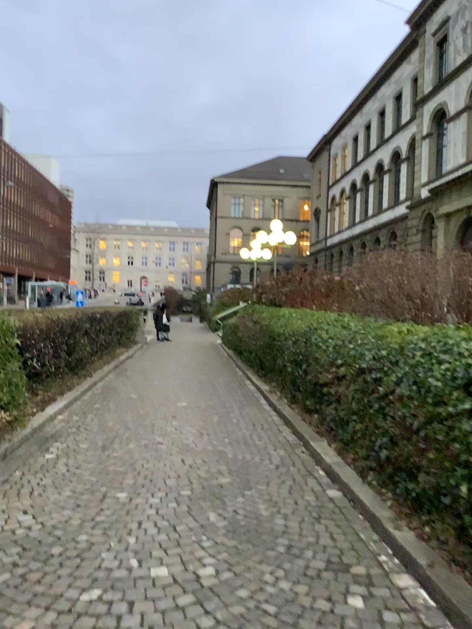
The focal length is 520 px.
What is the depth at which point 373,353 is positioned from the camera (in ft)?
15.2

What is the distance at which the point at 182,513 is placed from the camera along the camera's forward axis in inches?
140

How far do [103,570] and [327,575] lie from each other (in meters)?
1.21

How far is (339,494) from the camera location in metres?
4.00

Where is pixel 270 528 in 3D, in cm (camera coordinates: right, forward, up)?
(23, 336, -143)

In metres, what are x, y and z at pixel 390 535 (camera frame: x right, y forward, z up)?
(0.95, 3.17, -1.39)

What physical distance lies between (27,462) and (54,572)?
215 centimetres

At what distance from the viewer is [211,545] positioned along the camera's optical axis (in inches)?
122

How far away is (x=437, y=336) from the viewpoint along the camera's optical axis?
4.21m

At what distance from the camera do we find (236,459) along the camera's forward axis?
480cm

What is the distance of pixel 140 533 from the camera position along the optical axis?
3.25 meters

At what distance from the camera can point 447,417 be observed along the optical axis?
129 inches

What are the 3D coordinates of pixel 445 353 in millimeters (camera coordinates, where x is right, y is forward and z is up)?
(1516, 3758, -334)

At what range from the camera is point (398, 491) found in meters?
3.57

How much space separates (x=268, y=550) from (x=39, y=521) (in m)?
1.54
